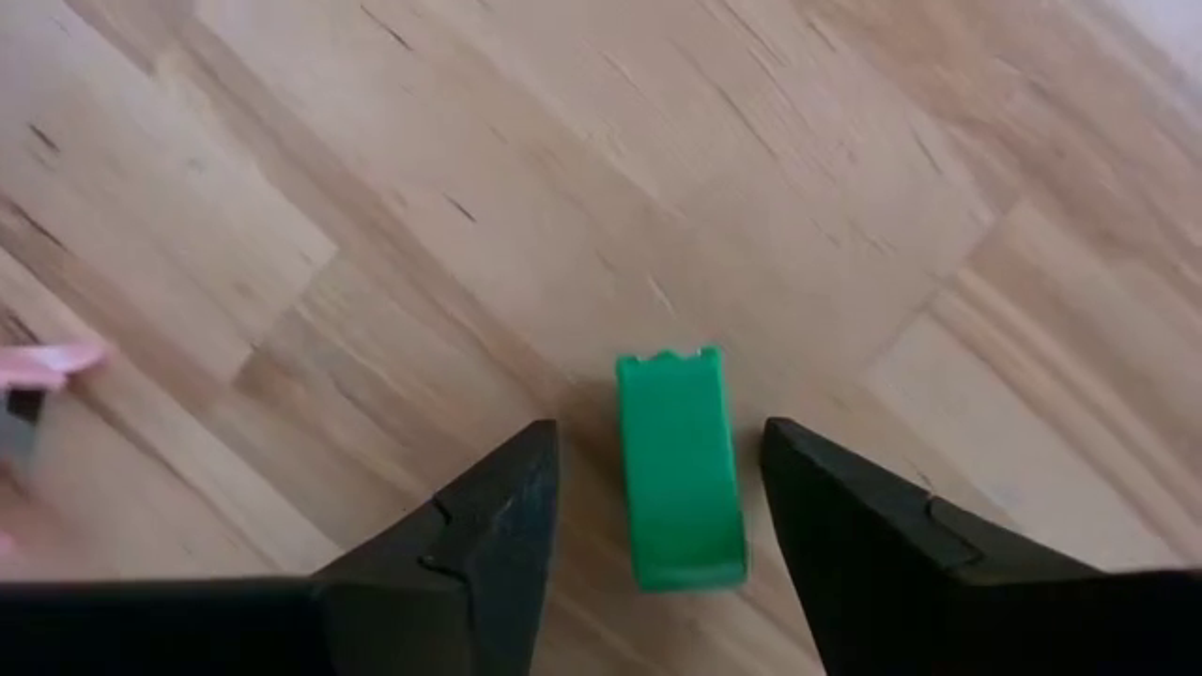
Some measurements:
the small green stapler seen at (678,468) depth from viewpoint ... 9.5 centimetres.
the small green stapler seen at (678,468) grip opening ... 1.7 centimetres.
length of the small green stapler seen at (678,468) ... 3.8 centimetres.
